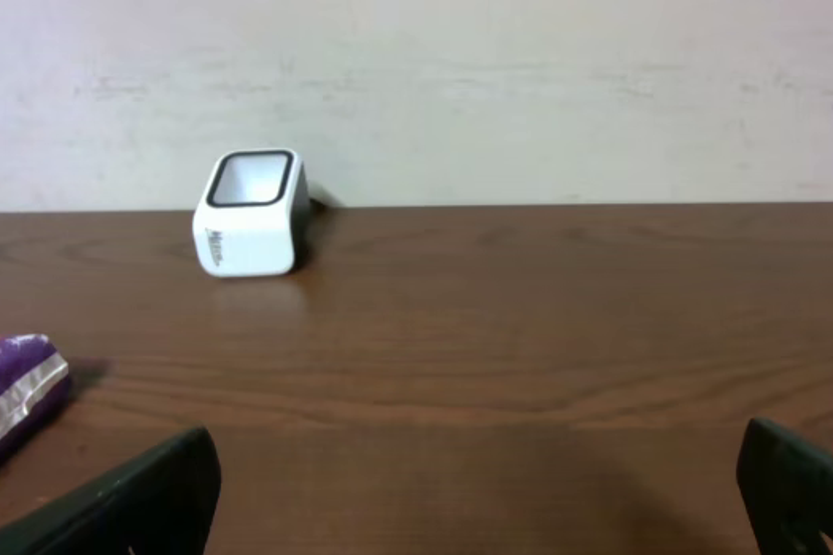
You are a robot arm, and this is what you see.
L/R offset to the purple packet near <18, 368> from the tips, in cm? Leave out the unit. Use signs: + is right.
-27.4
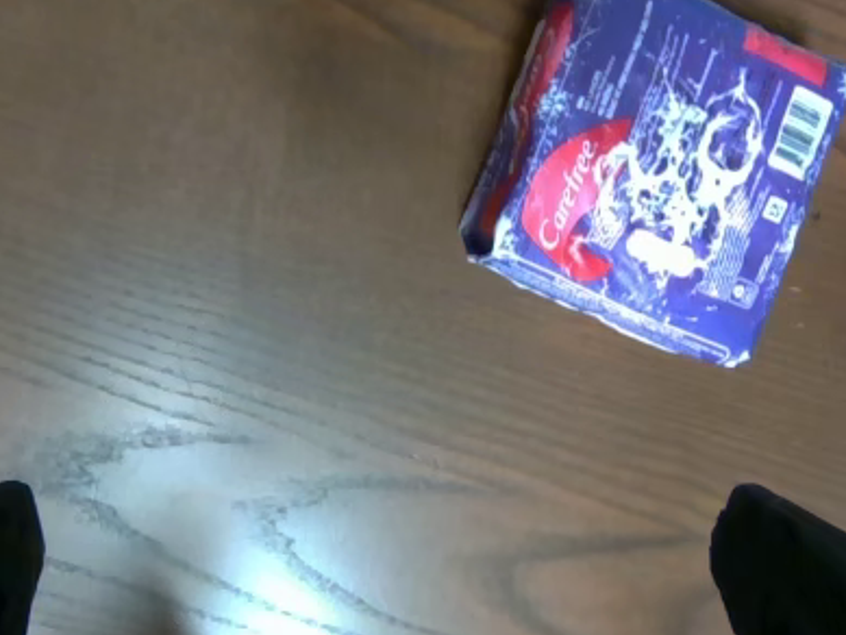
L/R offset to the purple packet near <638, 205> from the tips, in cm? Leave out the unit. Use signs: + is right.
9.7
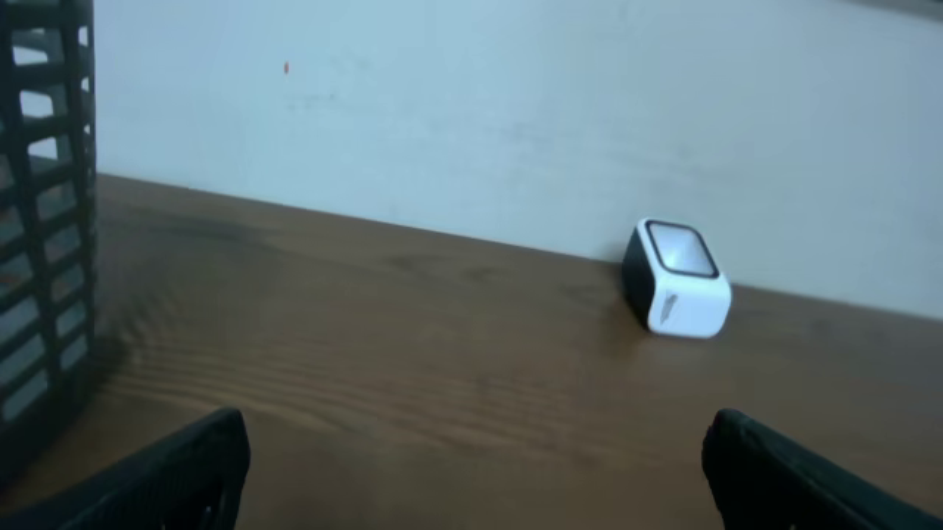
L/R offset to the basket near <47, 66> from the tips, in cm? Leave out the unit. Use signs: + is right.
-19.1
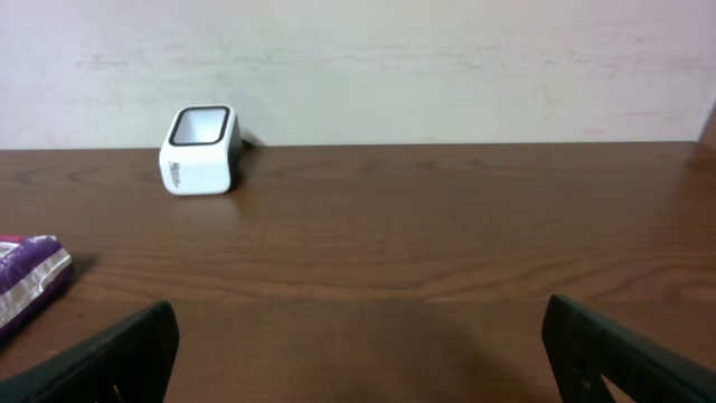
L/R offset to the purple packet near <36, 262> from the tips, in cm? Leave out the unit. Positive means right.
-27.4
